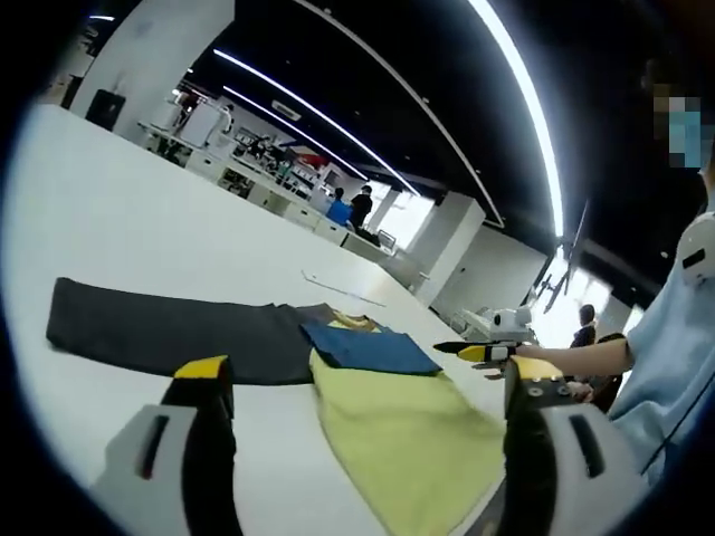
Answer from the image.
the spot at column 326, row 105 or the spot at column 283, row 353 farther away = spot at column 326, row 105
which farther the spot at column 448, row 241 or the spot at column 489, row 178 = spot at column 448, row 241
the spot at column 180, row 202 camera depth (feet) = 1.4
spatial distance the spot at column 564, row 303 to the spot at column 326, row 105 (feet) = 19.7
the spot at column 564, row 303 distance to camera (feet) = 10.6
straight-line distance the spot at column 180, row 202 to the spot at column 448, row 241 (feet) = 14.3
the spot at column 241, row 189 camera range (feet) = 12.9
